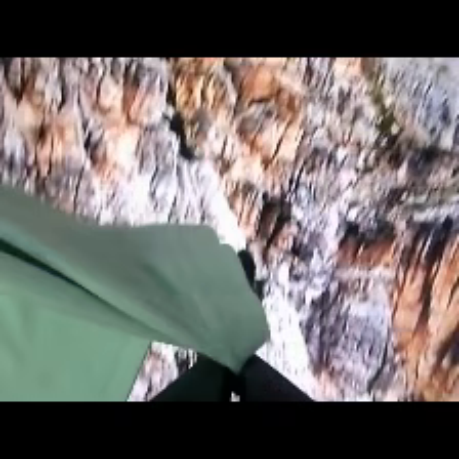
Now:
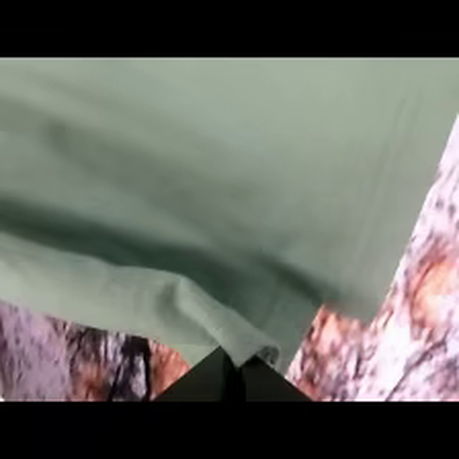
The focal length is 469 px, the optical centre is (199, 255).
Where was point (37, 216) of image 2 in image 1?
out of view
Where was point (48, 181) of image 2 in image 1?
out of view
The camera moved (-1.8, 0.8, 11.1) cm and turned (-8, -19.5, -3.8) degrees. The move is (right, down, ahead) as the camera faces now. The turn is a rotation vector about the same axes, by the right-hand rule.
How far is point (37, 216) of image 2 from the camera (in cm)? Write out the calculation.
Match in image 1: out of view, so can't triangulate
Estimated depth ~ 23.8 cm
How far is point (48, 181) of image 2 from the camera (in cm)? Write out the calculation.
Match in image 1: out of view, so can't triangulate
Estimated depth ~ 23.4 cm
